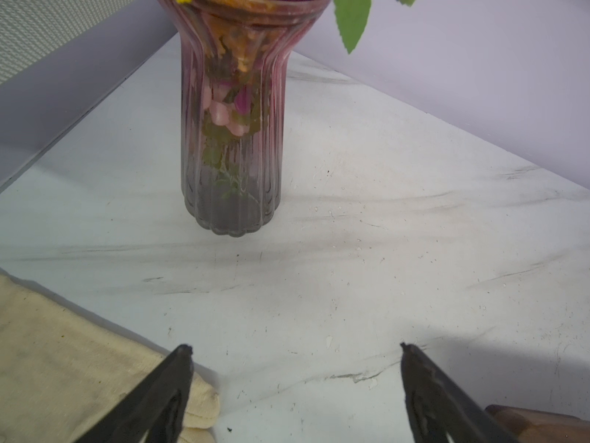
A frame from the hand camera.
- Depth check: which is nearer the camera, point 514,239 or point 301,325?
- Point 301,325.
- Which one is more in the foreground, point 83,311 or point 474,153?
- Point 83,311.
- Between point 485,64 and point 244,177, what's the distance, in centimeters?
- Approximately 45.0 cm.
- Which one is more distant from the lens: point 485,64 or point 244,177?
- Point 485,64.
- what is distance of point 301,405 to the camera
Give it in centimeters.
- Approximately 22.3 cm.
